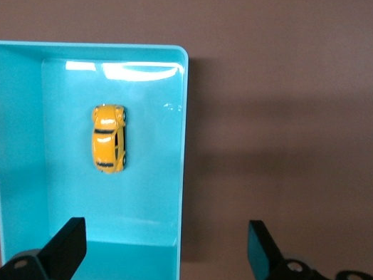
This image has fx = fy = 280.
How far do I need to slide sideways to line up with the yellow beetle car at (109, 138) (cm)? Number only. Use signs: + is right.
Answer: -10
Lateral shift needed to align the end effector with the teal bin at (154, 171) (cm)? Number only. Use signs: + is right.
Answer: -4
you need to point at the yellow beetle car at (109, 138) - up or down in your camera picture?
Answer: up
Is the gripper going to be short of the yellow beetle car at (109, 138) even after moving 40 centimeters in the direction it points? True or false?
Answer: False
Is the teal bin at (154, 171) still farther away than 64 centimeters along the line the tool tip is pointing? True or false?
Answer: False
